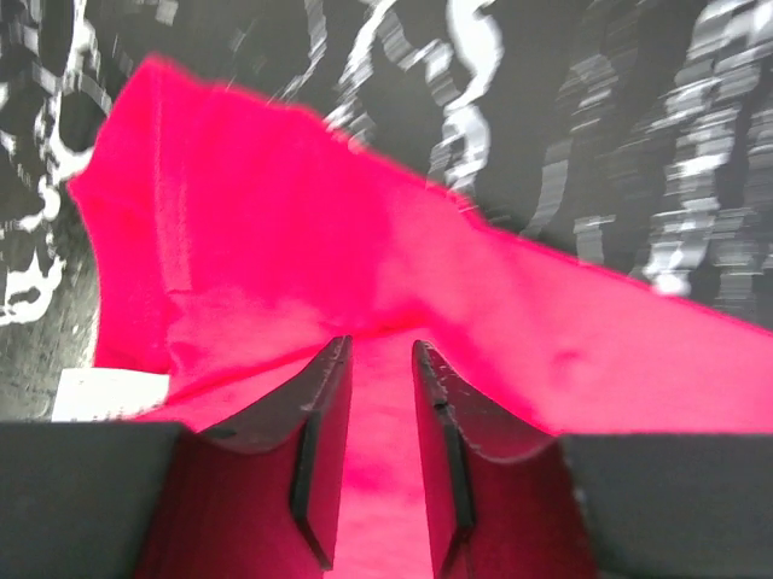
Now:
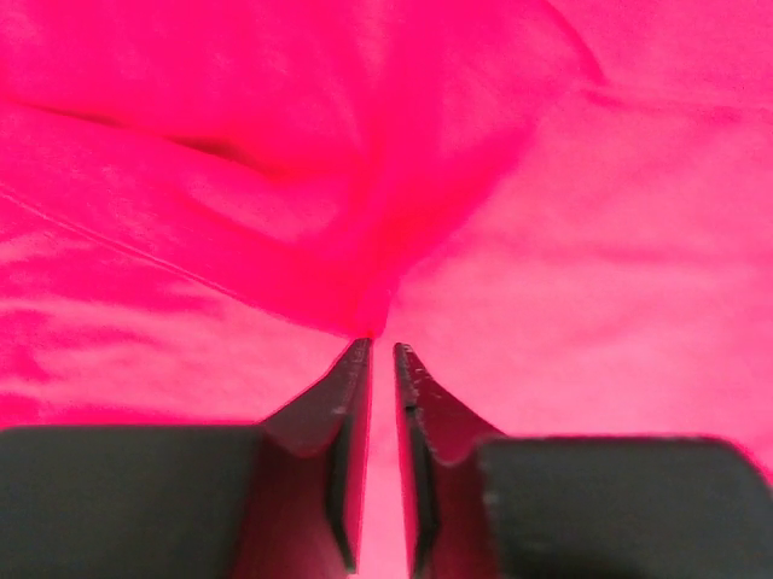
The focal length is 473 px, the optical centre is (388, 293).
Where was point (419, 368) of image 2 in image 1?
on the gripper
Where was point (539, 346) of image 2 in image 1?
out of view
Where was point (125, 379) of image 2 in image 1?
out of view
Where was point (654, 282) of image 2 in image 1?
out of view
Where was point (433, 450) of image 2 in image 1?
on the gripper
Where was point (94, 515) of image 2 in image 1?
on the gripper
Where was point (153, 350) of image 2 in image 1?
out of view
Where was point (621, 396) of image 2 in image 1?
out of view
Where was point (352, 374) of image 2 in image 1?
on the gripper
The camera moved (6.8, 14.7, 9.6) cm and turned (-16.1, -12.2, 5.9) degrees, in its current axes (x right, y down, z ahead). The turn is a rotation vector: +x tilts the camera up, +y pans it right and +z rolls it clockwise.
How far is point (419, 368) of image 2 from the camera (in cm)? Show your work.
Same point in image 1: it moves with the camera, so can't triangulate
Depth by eye ≈ 11.8 cm
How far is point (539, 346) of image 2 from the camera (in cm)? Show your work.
Same point in image 1: out of view, so can't triangulate
Depth by eye ≈ 20.5 cm
